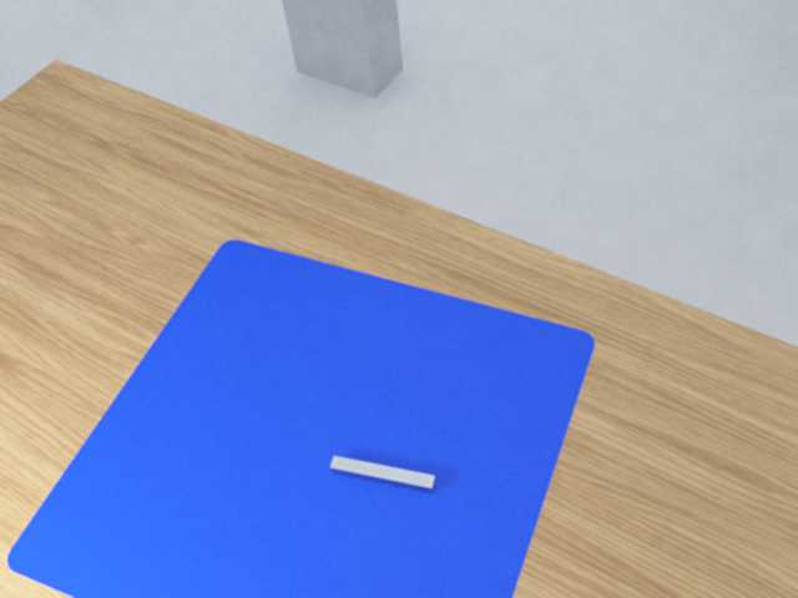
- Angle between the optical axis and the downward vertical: 39°
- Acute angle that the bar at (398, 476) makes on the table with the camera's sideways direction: 15°
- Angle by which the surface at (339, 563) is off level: 0°
